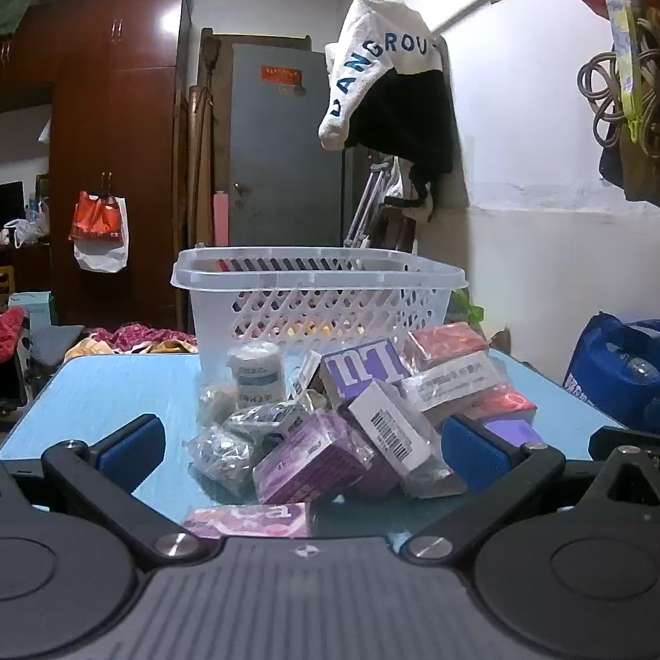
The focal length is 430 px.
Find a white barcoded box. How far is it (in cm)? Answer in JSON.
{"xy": [391, 436], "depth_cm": 24.6}
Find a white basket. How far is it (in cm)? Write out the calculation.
Position in the image: (319, 292)
Edge pixels: (193, 317), (463, 272)
Size in pixels = sqrt((463 - 193)^2 + (317 - 272)^2) = 274 px
Physical size: about 25.6 cm
Distance from the camera = focal length * physical size / size in pixels = 430 * 25.6 / 274 = 40.2 cm
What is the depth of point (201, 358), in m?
0.385
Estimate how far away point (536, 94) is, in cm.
89.2
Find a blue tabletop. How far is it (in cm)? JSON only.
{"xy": [100, 390], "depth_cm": 40.8}
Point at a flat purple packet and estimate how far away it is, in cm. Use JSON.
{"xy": [248, 521], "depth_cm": 20.0}
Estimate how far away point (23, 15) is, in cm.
171.1
